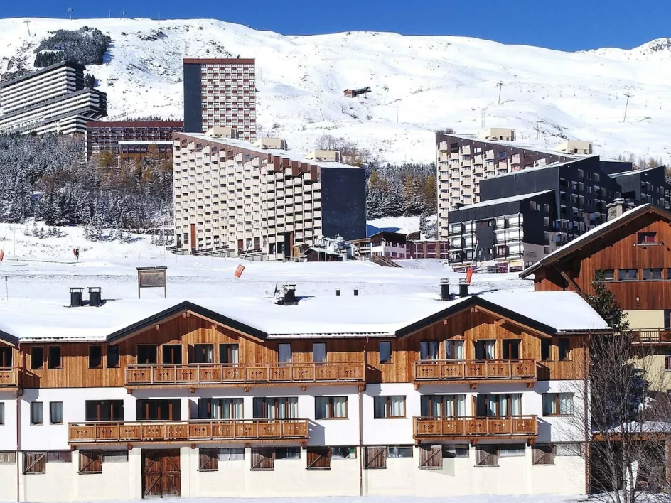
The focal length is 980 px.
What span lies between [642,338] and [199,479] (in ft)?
66.8

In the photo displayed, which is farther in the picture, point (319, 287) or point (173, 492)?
point (319, 287)

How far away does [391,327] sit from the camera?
36204mm

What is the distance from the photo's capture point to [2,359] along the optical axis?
35.7 m

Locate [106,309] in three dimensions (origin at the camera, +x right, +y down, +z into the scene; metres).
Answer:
(-9.19, 2.33, 38.89)

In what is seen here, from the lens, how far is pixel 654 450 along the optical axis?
34273mm

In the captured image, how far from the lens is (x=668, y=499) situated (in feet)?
112

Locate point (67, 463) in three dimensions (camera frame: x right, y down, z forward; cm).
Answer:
(-984, 778, 3528)

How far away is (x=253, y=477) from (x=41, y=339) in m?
9.23

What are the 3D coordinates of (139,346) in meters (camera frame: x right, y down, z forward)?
(-7.29, 3.54, 36.09)

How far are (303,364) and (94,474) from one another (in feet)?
28.5

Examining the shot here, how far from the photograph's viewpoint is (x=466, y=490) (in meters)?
35.8

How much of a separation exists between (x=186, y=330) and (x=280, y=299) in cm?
551

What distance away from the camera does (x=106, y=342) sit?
35387 millimetres

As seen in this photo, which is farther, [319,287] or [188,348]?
[319,287]

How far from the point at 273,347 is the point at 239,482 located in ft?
16.7

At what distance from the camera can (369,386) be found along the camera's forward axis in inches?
1422

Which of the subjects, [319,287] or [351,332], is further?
[319,287]

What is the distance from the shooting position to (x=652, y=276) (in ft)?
150

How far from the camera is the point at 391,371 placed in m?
36.4

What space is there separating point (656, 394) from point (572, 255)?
404 inches
